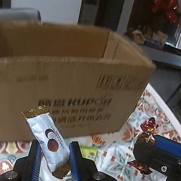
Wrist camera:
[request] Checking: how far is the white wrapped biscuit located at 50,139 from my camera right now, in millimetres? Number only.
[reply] 107
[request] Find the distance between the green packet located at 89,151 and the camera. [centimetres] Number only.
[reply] 24.5
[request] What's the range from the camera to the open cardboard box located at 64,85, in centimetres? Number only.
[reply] 18.2
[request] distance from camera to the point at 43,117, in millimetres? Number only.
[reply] 113
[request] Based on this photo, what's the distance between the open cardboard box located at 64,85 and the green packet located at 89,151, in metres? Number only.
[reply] 0.126
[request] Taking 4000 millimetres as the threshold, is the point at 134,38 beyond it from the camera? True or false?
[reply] false
